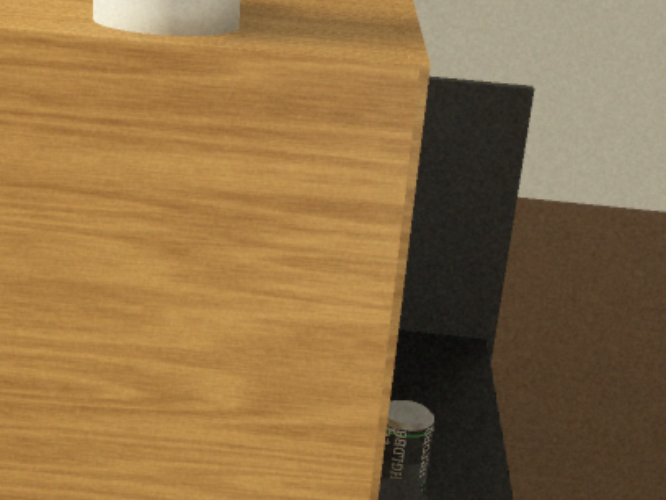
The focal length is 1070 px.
Input: If I drew a straight line from point (134, 167) to point (302, 111), how long would it be?
(a) 9.0 cm (b) 3.6 cm (c) 5.7 cm
Output: (a) 9.0 cm
Input: Tell me the distance from the viewpoint to point (31, 404).
(a) 98.8 cm (b) 59.0 cm (c) 165.4 cm
Output: (b) 59.0 cm
Input: How far is point (279, 8) from me, looking through this camera?
(a) 15.6 cm (b) 32.1 cm (c) 65.9 cm
Output: (c) 65.9 cm
Input: In this picture, how far from the camera is point (142, 17)?
(a) 91.3 cm (b) 53.8 cm
Output: (b) 53.8 cm
Input: please estimate depth for point (278, 232)
(a) 18.7 cm (b) 32.1 cm (c) 55.0 cm (d) 94.4 cm
Output: (c) 55.0 cm
Input: What is the depth value of point (302, 111)?
(a) 52.8 cm (b) 113.4 cm
Output: (a) 52.8 cm
Input: Work out how far point (252, 175) is from the camera's viewpoint.
(a) 38.4 cm (b) 76.0 cm (c) 54.0 cm
Output: (c) 54.0 cm
